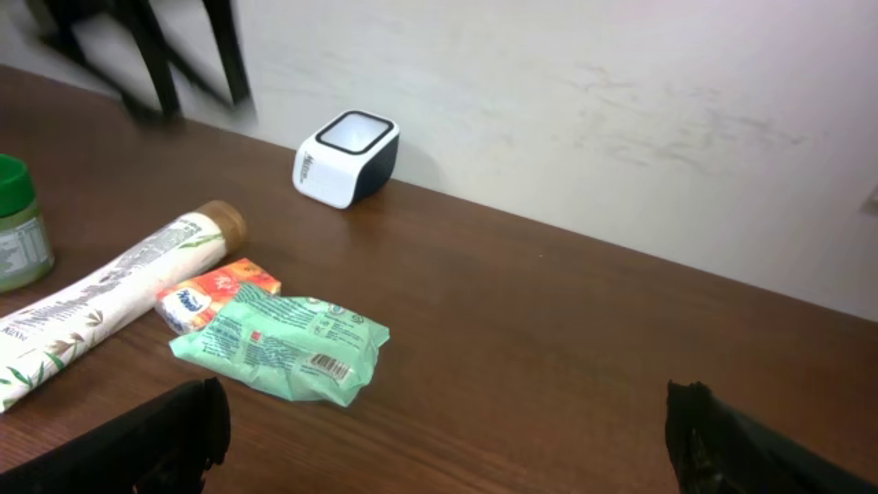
The real-world width of the pale green packet at pixel (294, 345) is close to 6.3 centimeters.
The real-world length of the pale green packet at pixel (294, 345) comes to approximately 10.7 centimeters.
Depth comparison of the cream tube at pixel (62, 324) and the green-lidded jar at pixel (25, 251): the farther is the green-lidded jar.
